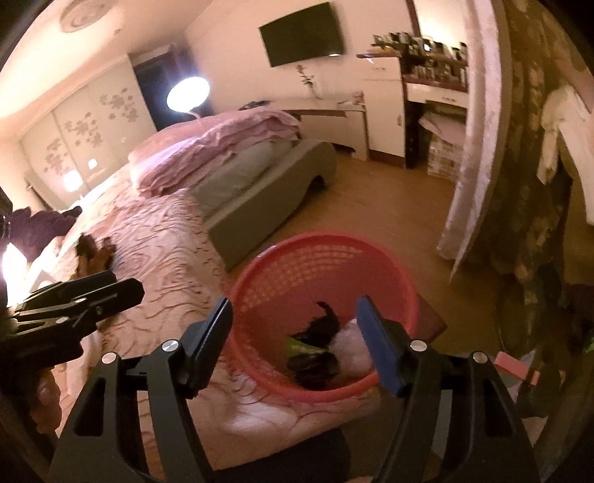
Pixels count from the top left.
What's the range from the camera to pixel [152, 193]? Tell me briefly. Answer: Estimated at 78.9 centimetres.
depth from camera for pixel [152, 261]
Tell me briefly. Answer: It's 26.3 centimetres away.
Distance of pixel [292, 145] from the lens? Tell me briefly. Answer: 120.8 centimetres from the camera.
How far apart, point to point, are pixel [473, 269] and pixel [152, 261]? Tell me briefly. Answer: That's roughly 103.7 centimetres.
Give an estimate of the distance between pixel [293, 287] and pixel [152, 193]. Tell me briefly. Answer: Roughly 78.8 centimetres in a straight line.
